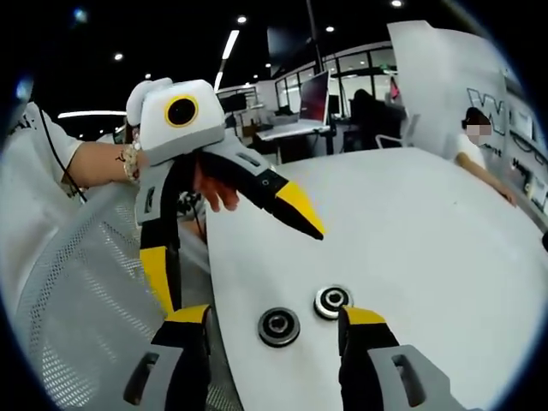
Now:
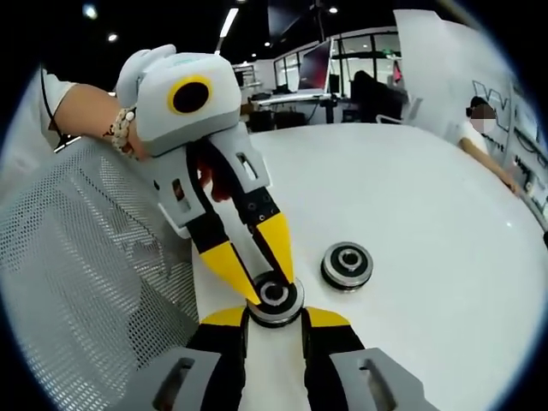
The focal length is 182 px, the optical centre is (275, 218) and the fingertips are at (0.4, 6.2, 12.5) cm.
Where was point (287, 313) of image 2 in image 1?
[288, 336]
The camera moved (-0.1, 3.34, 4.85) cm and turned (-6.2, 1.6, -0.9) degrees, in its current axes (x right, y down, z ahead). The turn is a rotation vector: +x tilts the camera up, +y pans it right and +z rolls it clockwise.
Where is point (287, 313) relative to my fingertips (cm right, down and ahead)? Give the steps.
In image 1: (288, 336)
Lens distortion: too large to triangulate
Depth ≈ 10.9 cm
Right of the camera ≈ 0.8 cm
Down from the camera ≈ 6.3 cm
Offset = (right, down, depth) - fingertips = (0.8, 6.3, 10.9) - (0.4, 6.2, 12.5) = (0.4, 0.1, -1.6) cm
Is that point where the fingertips would close? yes
